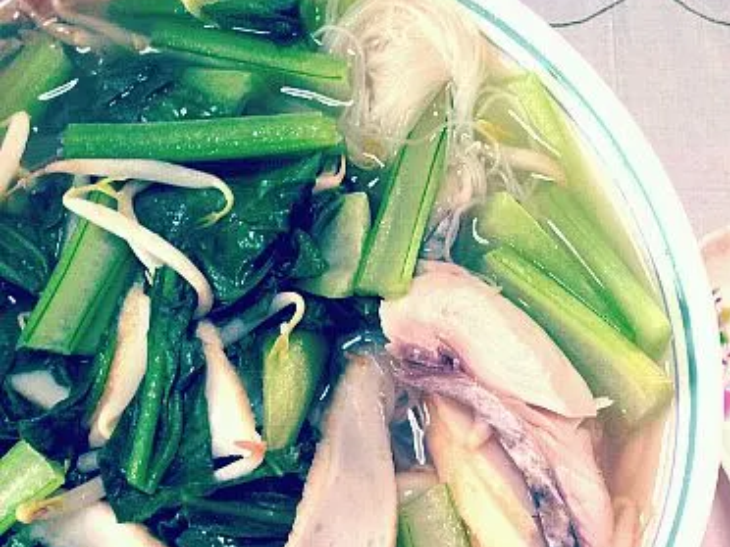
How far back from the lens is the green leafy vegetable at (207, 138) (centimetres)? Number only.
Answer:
42.6
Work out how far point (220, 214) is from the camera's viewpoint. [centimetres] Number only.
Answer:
42.4
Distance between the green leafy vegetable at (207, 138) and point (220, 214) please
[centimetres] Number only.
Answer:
2.1
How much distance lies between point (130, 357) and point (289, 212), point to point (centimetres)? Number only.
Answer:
5.6
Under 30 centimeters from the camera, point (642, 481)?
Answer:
no
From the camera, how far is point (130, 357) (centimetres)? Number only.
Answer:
41.9
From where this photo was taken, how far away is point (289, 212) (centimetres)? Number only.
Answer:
42.6
